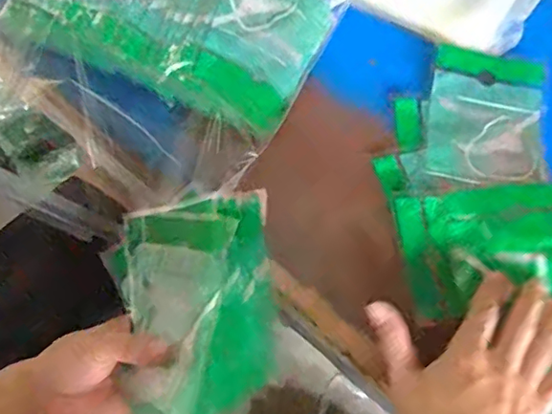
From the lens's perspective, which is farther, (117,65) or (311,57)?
(311,57)

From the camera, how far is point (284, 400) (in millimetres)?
1093

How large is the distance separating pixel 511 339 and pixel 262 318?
0.584 ft

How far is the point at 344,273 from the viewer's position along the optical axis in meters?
0.45

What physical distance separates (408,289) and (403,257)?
26 millimetres

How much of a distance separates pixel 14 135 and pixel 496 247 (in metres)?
0.98

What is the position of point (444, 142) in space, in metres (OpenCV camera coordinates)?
(0.147, -0.057, 0.503)

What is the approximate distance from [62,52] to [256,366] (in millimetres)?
292

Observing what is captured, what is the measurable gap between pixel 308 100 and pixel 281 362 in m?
0.72

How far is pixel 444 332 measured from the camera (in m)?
0.43

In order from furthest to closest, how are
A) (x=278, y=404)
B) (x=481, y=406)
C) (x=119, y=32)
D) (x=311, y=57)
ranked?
(x=278, y=404)
(x=311, y=57)
(x=119, y=32)
(x=481, y=406)

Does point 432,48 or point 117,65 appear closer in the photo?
point 117,65

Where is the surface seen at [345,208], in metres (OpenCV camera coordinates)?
(0.056, 0.001, 0.467)

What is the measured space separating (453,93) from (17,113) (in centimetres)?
87.3

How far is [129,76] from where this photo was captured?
0.44m

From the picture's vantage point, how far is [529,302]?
43.6 centimetres

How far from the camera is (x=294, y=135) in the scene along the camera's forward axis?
18.87 inches

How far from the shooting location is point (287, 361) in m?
1.10

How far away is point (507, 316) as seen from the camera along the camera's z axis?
1.402 feet

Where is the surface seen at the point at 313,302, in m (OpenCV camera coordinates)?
(0.028, 0.074, 0.439)

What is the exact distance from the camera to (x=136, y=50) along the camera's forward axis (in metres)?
0.44

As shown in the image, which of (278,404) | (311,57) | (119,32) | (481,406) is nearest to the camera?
(481,406)

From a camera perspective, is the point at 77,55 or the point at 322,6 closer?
the point at 77,55
